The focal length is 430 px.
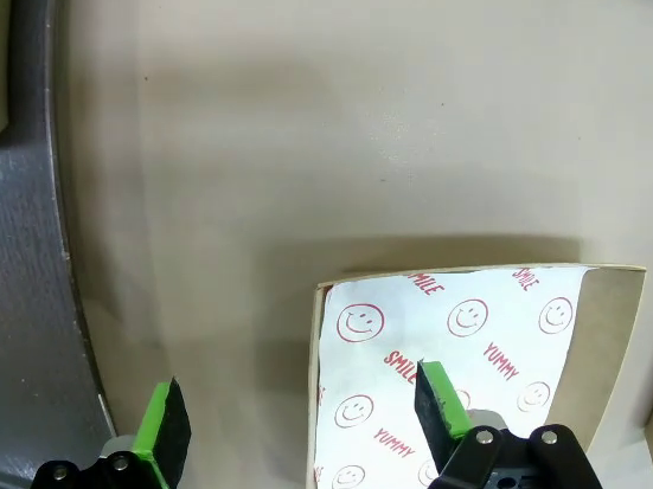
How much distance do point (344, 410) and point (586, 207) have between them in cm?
14.0

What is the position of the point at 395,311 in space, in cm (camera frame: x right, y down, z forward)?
(2.8, 2.7, 16.9)

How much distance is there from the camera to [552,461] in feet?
0.262

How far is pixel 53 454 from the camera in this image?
173 millimetres

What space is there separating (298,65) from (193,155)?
4.8 centimetres

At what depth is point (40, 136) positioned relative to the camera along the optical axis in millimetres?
131

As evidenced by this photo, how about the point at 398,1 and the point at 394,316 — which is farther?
the point at 394,316

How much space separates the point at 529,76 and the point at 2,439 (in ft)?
1.016

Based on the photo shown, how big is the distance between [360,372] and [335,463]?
5.5 centimetres

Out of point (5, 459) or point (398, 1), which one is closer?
point (398, 1)

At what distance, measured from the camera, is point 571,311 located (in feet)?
0.585

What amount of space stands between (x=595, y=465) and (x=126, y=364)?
0.952ft

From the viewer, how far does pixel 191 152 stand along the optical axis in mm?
144

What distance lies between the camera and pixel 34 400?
0.163m

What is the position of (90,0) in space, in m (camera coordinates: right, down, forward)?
(-0.086, -0.091, 0.123)

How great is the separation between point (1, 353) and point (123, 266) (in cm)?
8.3

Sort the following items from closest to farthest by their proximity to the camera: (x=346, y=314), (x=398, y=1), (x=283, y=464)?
(x=398, y=1) < (x=346, y=314) < (x=283, y=464)

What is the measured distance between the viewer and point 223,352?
0.549 feet

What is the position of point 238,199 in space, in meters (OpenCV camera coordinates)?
(-0.031, -0.016, 0.151)

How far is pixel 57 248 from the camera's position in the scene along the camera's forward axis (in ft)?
0.472

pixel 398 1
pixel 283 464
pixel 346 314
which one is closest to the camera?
pixel 398 1

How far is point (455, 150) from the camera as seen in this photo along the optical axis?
0.154 meters
